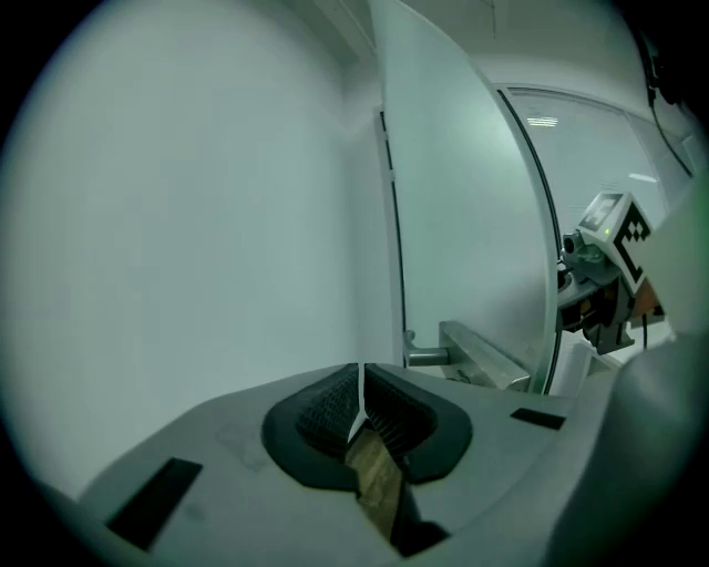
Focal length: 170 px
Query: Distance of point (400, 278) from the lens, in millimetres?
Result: 941 millimetres
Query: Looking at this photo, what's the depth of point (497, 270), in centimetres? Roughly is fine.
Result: 70 centimetres
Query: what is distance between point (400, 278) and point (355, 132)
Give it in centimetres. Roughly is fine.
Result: 114 centimetres
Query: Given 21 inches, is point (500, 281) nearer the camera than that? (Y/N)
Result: N
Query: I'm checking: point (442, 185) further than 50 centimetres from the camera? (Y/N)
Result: Y
